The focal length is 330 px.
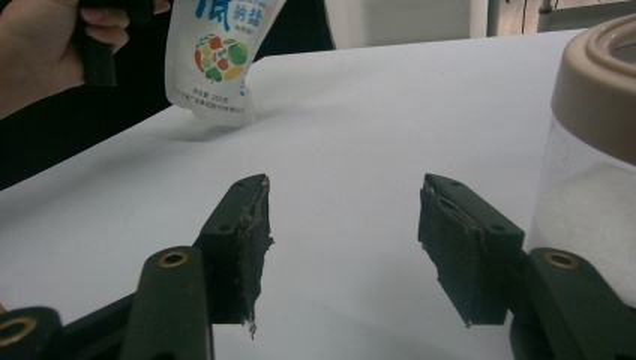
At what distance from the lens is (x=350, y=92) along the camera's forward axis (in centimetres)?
35.9

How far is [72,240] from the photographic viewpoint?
9.08 inches

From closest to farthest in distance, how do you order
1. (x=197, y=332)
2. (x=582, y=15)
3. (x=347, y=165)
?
(x=197, y=332), (x=347, y=165), (x=582, y=15)

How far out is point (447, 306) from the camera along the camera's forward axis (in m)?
0.134

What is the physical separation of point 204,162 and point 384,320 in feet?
0.700

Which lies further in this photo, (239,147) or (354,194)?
(239,147)

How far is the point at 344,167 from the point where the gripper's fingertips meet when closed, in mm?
126

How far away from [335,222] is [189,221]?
0.335ft

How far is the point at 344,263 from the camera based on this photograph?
0.538 ft

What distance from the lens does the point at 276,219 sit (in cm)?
20.3

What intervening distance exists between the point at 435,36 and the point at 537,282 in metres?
1.727

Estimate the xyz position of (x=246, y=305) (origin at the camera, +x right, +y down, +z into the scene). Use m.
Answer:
(-0.016, 0.029, 0.076)

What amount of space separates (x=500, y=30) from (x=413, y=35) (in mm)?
1035

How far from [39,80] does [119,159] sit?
97mm

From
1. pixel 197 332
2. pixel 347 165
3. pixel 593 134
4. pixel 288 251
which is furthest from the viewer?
pixel 347 165

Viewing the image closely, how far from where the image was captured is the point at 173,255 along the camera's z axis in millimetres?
69

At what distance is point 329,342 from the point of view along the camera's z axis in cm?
13.2

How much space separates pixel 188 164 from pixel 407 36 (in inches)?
62.24

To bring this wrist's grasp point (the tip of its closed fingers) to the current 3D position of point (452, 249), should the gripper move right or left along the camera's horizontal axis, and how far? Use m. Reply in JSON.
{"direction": "right", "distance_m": 0.025}

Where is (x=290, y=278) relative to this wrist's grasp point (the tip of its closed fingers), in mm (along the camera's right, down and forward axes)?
(-22, 43, 51)

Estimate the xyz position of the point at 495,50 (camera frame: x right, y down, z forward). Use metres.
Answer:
(0.205, -0.149, 0.373)

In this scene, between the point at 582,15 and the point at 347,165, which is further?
the point at 582,15

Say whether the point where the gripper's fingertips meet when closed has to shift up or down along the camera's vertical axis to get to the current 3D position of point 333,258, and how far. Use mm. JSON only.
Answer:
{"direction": "down", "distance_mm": 34}

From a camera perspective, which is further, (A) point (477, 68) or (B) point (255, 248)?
(A) point (477, 68)

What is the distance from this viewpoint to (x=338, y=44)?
1779mm

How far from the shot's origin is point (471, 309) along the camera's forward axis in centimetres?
7.5

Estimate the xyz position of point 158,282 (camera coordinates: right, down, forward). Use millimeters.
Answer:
(-30, 19, 61)
